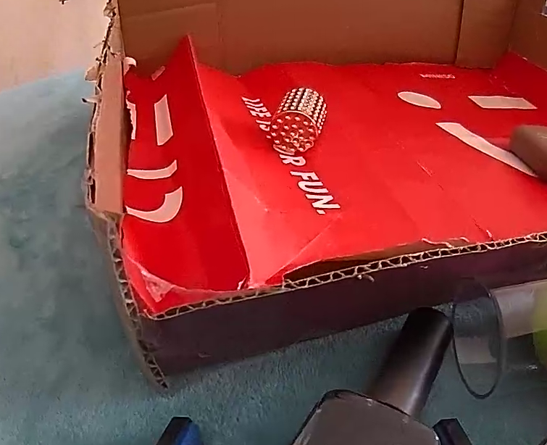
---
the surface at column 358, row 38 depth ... 342 millimetres
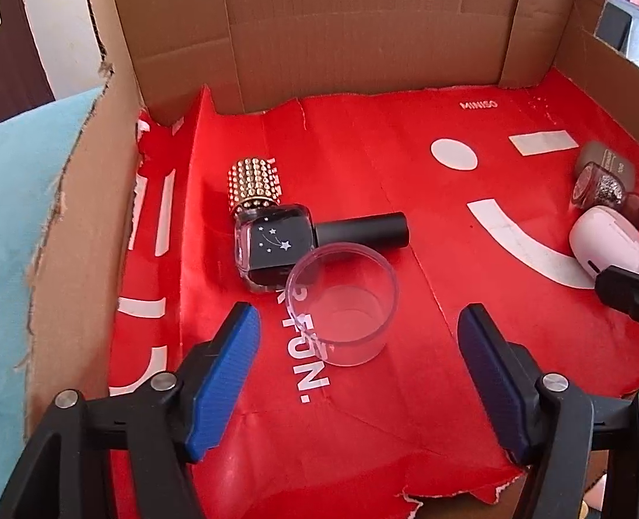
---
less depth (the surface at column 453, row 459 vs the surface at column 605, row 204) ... The surface at column 453, row 459
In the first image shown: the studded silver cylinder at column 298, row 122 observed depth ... 219 millimetres
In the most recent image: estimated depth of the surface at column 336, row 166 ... 200 millimetres
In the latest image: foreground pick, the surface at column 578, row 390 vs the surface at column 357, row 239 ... The surface at column 578, row 390
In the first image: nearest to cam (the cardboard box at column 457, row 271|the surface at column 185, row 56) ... The cardboard box at column 457, row 271
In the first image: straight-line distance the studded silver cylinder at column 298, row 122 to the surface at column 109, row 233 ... 147 millimetres
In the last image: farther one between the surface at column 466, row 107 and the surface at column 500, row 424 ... The surface at column 466, row 107
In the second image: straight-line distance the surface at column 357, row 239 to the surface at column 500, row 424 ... 100 millimetres
